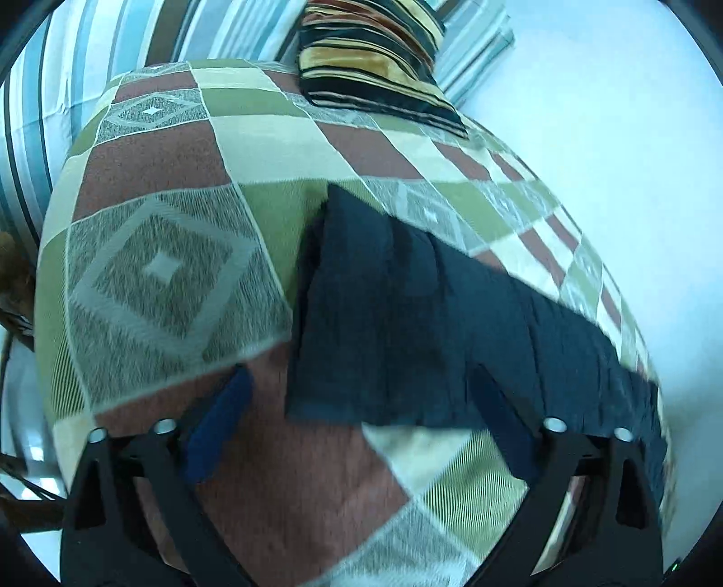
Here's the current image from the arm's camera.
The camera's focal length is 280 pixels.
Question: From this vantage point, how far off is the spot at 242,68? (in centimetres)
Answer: 28.5 cm

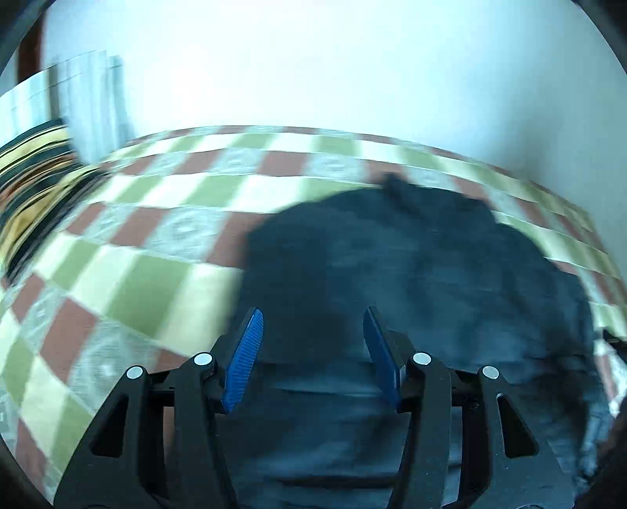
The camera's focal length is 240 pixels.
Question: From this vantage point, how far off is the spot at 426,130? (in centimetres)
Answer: 56.6 cm

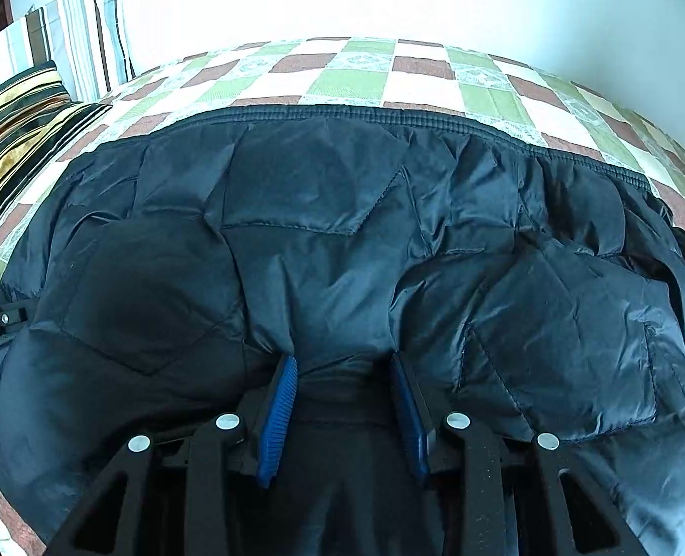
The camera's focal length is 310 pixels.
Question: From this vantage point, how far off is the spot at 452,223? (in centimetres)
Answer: 14.1 cm

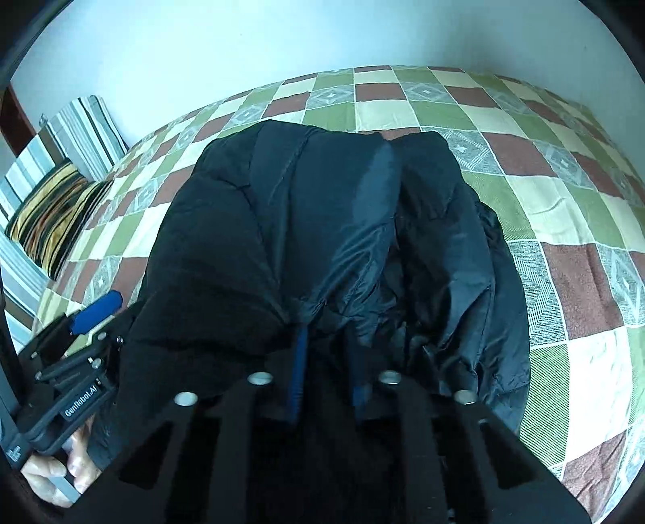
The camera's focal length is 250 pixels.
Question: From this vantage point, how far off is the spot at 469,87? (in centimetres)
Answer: 36.8 cm

